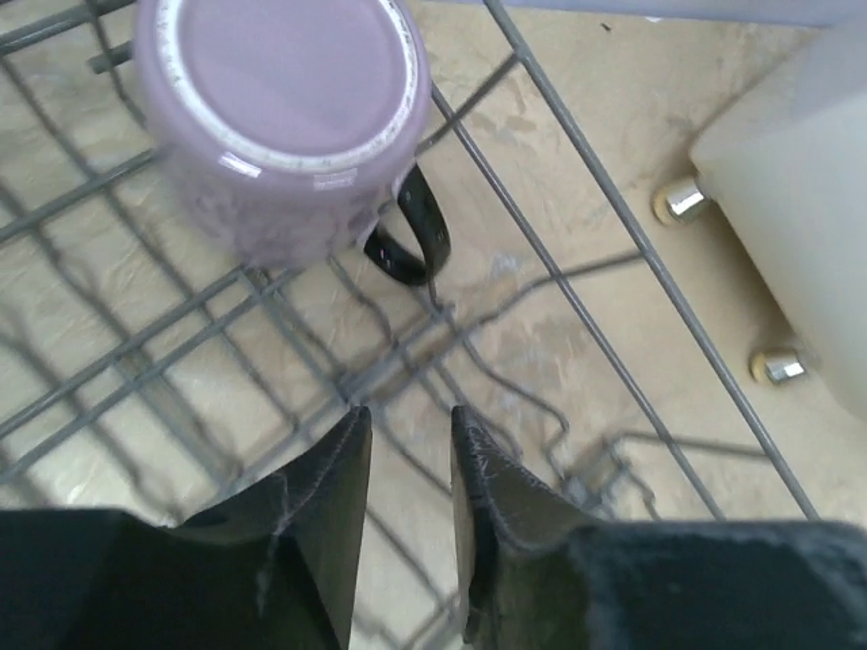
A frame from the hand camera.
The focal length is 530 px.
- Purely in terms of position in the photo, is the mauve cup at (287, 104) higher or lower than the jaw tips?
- higher
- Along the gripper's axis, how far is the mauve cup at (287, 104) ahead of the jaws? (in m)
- 0.059 meters
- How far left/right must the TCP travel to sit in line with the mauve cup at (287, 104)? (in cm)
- 3.3 centimeters to the left
